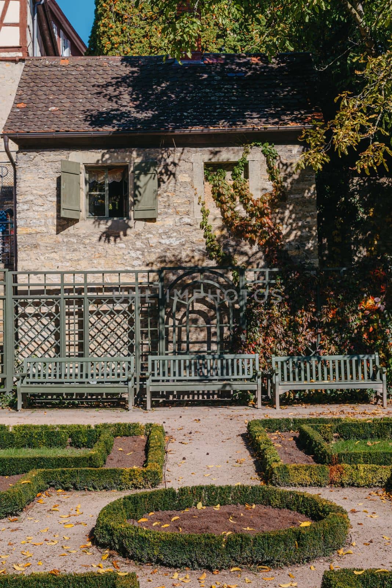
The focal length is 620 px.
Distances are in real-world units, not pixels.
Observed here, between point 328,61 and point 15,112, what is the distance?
252 inches

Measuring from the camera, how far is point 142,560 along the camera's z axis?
4.32m

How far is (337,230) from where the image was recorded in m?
13.8

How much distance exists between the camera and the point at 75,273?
35.2 ft

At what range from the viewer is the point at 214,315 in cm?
1123

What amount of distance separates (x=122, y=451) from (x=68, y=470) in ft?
4.03

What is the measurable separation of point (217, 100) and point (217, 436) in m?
7.02

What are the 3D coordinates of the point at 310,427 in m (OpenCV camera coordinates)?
(1.40, 1.64, 7.55)

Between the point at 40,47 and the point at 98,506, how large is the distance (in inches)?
614

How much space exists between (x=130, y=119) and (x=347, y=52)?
4.65 m

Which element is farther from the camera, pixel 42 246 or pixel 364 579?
pixel 42 246

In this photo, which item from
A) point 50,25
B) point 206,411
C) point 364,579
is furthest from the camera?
point 50,25

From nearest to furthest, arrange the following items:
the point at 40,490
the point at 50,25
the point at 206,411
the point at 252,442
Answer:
the point at 40,490, the point at 252,442, the point at 206,411, the point at 50,25

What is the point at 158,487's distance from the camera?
19.8ft

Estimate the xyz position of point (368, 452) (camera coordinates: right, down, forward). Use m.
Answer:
(1.78, 1.63, 6.35)

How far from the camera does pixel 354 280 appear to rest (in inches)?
428

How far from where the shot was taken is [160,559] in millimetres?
4273

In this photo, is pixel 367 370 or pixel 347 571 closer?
pixel 347 571

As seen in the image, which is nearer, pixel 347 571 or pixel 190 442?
pixel 347 571

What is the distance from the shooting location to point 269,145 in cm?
1146

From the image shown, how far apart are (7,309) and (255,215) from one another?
15.7 feet

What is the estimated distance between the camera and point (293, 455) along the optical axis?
22.5ft

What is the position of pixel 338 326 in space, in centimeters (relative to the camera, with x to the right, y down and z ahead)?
(251, 57, 1084)
